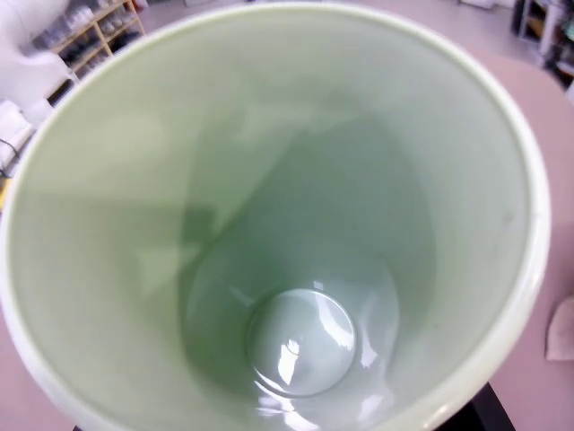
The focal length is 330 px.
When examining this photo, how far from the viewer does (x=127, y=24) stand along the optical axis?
237.8 cm

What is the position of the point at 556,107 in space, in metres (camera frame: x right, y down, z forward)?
(0.312, -0.136, 0.274)

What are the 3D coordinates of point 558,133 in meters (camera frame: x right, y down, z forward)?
(0.283, -0.095, 0.252)

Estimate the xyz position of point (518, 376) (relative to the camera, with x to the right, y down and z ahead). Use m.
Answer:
(0.144, 0.098, 0.154)

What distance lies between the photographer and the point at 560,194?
0.215 metres

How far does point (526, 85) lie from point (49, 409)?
0.598m

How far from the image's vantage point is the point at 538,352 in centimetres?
15.8

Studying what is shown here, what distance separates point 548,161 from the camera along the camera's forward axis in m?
0.236

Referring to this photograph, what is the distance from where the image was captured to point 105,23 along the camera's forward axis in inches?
85.28

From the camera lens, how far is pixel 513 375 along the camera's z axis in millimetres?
156

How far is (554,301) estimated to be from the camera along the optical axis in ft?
0.567

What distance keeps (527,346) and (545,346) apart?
16 mm

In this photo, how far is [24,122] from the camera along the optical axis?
0.662m

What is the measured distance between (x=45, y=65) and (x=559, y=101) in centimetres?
73.2

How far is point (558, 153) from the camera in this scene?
0.783 ft
